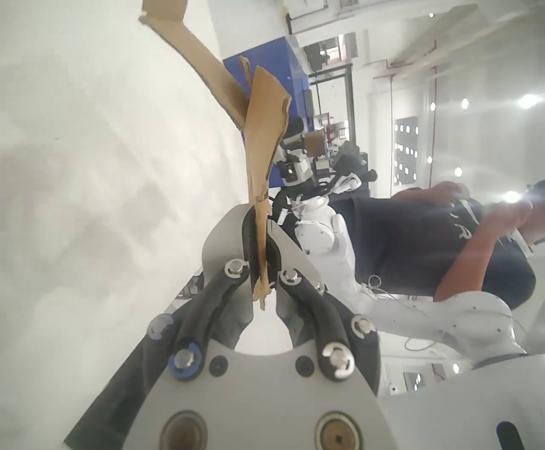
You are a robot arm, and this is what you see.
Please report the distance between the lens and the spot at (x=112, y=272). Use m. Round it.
The spot at (x=112, y=272) sits about 0.22 m away.
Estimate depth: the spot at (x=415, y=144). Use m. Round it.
The camera is 5.92 m from the spot at (x=415, y=144).
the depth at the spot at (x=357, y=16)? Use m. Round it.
Looks like 4.15 m.
